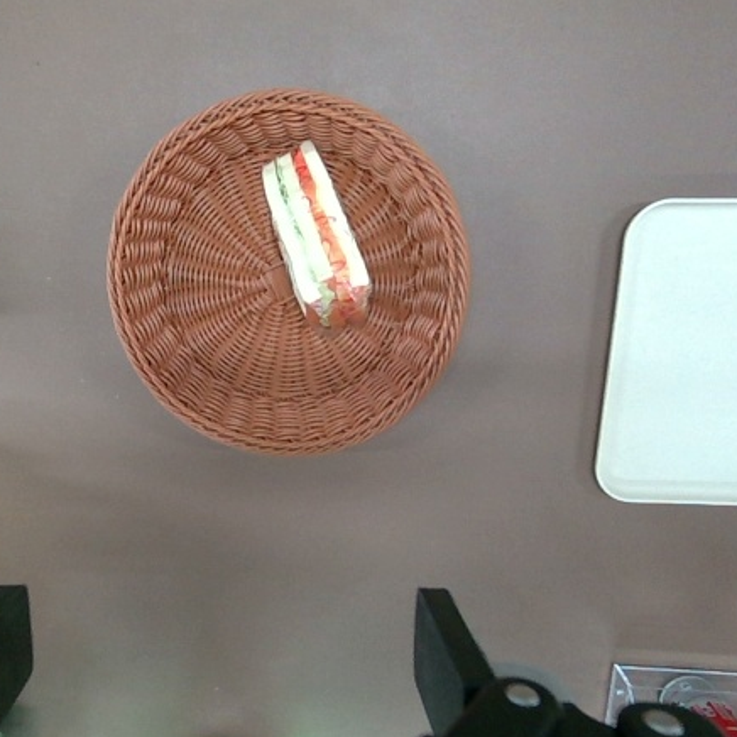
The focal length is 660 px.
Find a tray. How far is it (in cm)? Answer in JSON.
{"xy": [705, 425], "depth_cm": 57.2}
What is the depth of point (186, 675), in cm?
69.0
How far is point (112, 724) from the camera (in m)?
0.715
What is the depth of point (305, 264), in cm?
46.4
